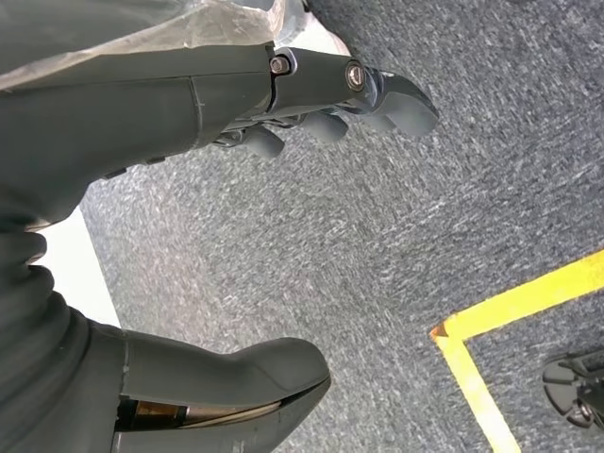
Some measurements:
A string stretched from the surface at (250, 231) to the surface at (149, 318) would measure 23 inches.
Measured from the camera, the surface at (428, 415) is 28 inches away.
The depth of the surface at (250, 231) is 37 inches.
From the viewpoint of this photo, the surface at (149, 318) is 52 inches away.
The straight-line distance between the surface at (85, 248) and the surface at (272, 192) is 38 inches.
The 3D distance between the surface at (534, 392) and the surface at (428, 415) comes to 8 inches.
